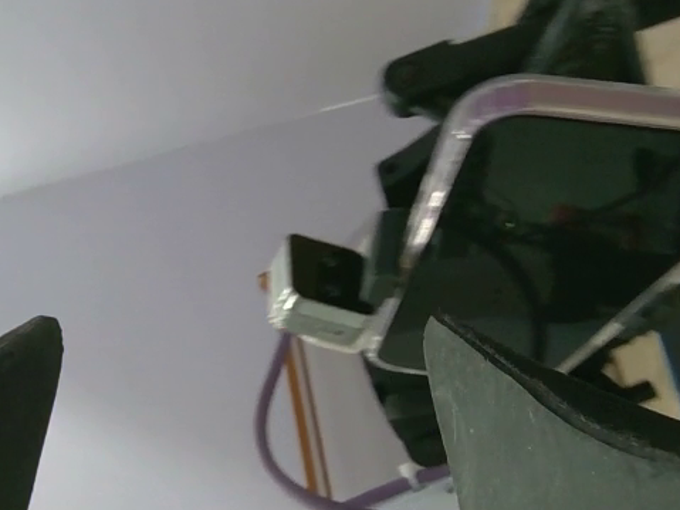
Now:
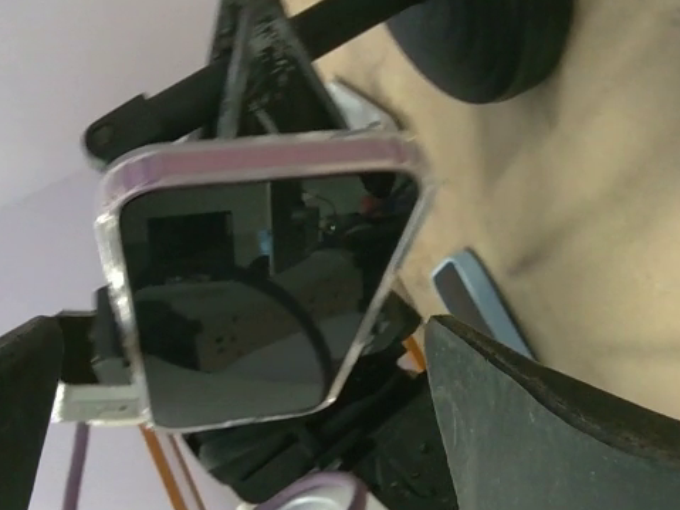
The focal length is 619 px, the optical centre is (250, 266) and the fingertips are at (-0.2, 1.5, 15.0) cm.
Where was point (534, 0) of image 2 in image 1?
out of view
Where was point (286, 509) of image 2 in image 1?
[453, 480]
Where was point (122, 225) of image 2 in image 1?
[470, 147]
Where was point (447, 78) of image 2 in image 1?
out of view
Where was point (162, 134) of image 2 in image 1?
[462, 80]
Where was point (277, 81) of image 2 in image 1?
[593, 48]
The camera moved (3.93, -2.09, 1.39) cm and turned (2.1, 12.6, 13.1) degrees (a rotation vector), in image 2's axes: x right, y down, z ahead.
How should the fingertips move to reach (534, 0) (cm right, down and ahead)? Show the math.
Match in image 1: out of view, so can't triangulate
Estimated depth ≈ 18.4 cm
Right of the camera ≈ 8.6 cm
Down from the camera ≈ -8.0 cm
From the fingertips = (right, down, depth) - fingertips = (8.6, -8.0, 18.4) - (-0.2, 1.5, 15.0) = (8.8, -9.5, 3.4) cm
Between the fingers? no
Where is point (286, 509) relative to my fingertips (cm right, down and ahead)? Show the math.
Match in image 1: (453, 480)
Lens distortion: small
Without the rotation = (453, 480) rotated by (-2.1, -12.6, -13.1) degrees = (356, 459)
Parallax in x = 356 - 286 = 70 px
Pixels from centre = 356 - 250 = 106 px
Depth = (focal length × move right - pixels from centre × move ahead) / parallax = (619 × 3.93 - 106 × 1.39) / 70 = (2432.67 - 147.34) / 70 = 2285.33 / 70 = 32.6 cm
Right of the camera = (x - centre x) × depth / focal length = (286 - 250) × 32.6 / 619 = 1.9 cm
Down from the camera = (y - centre y) × depth / focal length = (509 - 266) × 32.6 / 619 = 12.8 cm
From the fingertips = (right, down, depth) - fingertips = (1.9, 12.8, 32.6) - (-0.2, 1.5, 15.0) = (2.1, 11.3, 17.6) cm
Between the fingers? no
